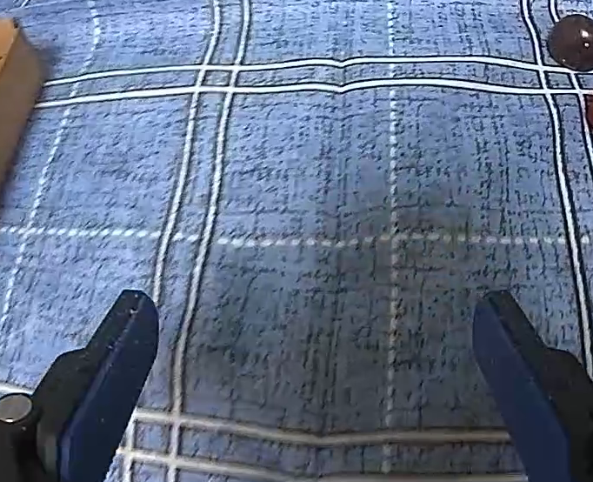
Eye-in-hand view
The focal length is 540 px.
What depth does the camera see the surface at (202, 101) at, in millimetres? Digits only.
228
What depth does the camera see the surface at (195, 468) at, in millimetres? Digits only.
163
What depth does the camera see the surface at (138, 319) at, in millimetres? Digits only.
107
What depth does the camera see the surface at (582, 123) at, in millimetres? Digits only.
198
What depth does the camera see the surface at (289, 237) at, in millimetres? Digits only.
195
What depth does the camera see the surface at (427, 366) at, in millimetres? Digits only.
168
